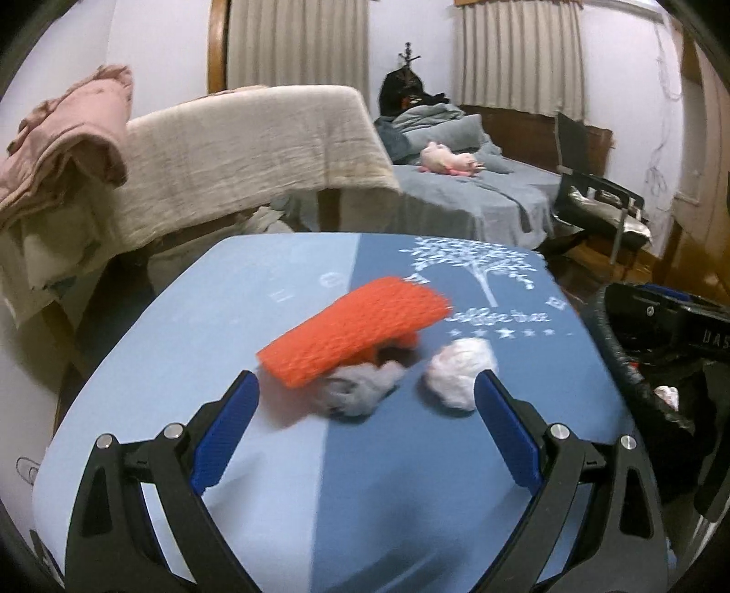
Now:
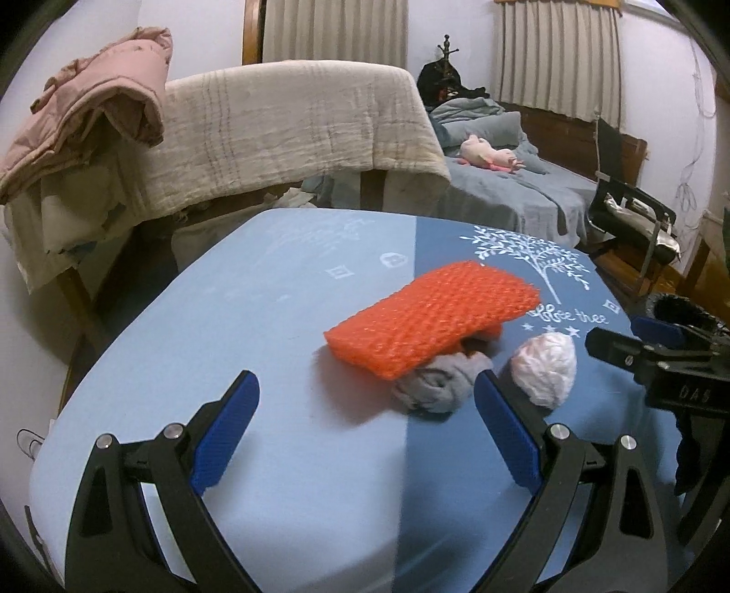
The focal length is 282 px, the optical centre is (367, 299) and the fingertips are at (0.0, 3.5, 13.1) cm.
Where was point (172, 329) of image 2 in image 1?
[146, 353]
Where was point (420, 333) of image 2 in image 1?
[318, 349]
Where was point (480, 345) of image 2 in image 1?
[400, 353]
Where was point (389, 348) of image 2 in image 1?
[289, 363]
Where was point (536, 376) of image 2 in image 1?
[445, 380]
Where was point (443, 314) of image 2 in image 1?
[342, 331]
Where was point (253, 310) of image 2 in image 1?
[212, 334]
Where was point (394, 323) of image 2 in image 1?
[299, 341]
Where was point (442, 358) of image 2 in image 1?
[344, 368]
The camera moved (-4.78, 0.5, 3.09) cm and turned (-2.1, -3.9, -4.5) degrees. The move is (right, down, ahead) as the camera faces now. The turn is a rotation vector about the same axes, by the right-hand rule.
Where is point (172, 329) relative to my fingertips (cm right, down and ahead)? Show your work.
In image 1: (146, 353)
Lens distortion: too large to triangulate
Depth ≈ 22.0 cm
Right of the camera ≈ -18.5 cm
Down from the camera ≈ 2.8 cm
From the fingertips = (right, down, depth) − fingertips = (-18.5, 2.8, 22.0) − (0.0, 3.5, 13.1) = (-18.5, -0.7, 8.9) cm
Between the fingers? no
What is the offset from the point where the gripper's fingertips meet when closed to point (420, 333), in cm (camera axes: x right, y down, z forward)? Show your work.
In image 1: (318, 349)
Lens distortion: small
Corrected for the turn = (318, 349) rotated by (2.1, 3.9, 4.5) degrees = (334, 335)
Shift in x = 334 − 420 = -86 px
Pixels from centre = 334 − 367 = -33 px
Depth = (focal length × move right − pixels from centre × move ahead) ÷ shift = (282 × (-4.78) − (-33) × 3.09) ÷ (-86) = (-1347.96 − (-101.97)) ÷ (-86) = -1245.99 ÷ (-86) = 14.5 cm
Right of the camera = (x − centre x) × depth ÷ focal length = (420 − 367) × 14.5 ÷ 282 = 2.7 cm
Down from the camera = (y − centre y) × depth ÷ focal length = (333 − 299) × 14.5 ÷ 282 = 1.7 cm
From the fingertips = (right, down, depth) − fingertips = (2.7, 1.7, 14.5) − (0.0, 3.5, 13.1) = (2.7, -1.8, 1.4) cm
Between the fingers? no
